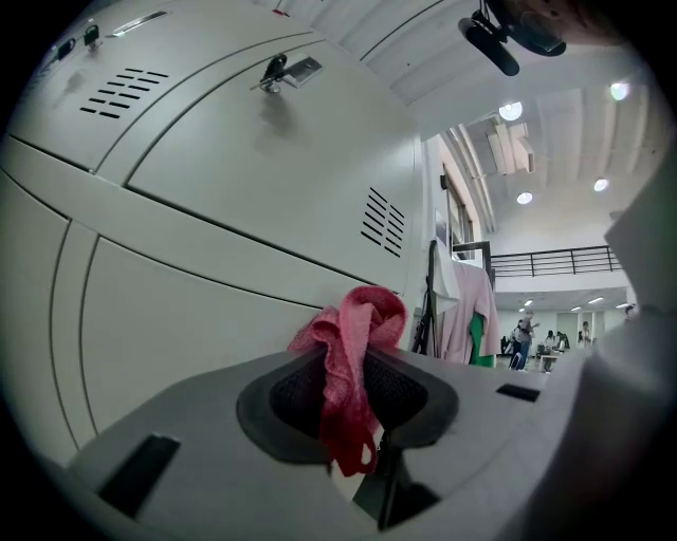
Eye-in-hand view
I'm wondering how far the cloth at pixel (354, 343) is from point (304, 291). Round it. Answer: 5 cm
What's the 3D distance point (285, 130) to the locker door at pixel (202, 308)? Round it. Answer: Around 14 cm, point to point.
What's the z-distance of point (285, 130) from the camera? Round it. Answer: About 10 cm.
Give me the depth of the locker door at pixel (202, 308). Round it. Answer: The depth is 7 cm.
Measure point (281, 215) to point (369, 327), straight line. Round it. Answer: I'd say 9 cm.
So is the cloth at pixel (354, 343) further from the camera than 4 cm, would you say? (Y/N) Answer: Y
